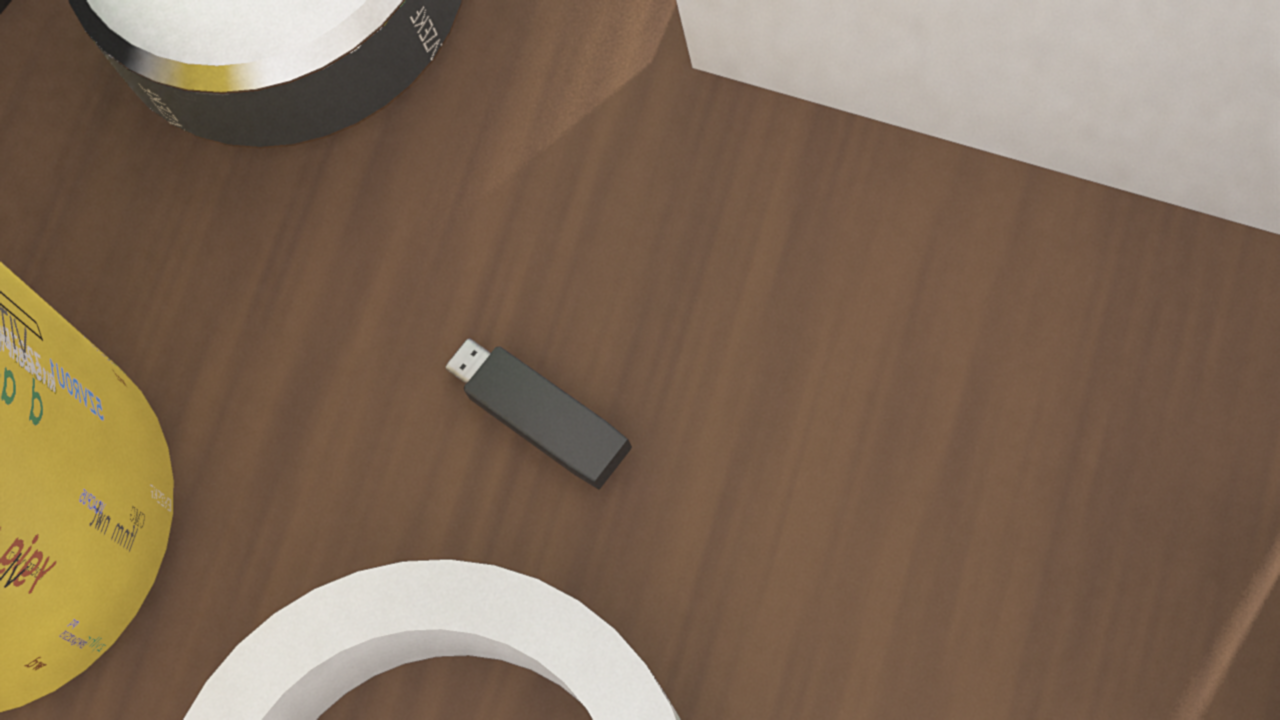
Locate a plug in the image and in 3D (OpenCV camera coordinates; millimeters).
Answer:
(540, 412), at (-20, 11, 414)

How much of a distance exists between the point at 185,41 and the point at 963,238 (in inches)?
6.56

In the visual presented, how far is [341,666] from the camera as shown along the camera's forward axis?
1.287 feet

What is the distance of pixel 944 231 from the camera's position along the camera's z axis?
0.423 meters

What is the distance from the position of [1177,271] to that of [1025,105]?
4.7 centimetres

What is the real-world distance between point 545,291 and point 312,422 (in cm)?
5.6

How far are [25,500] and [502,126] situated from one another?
0.140 m

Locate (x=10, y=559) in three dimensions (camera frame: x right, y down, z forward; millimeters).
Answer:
(-112, 35, 360)

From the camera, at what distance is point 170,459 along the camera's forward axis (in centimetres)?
42.9

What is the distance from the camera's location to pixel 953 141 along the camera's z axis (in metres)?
0.429

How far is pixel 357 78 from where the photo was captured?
431mm

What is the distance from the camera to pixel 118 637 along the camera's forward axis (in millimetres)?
417

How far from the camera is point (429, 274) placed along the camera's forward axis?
436 millimetres

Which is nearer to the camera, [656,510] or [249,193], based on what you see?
[656,510]

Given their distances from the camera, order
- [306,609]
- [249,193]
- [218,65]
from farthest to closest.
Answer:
[249,193] > [218,65] > [306,609]

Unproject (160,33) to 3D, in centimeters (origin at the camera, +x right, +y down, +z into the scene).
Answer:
(-10.0, -6.8, 42.4)

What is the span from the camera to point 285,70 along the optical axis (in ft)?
1.378

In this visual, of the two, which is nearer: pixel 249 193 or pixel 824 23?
pixel 824 23
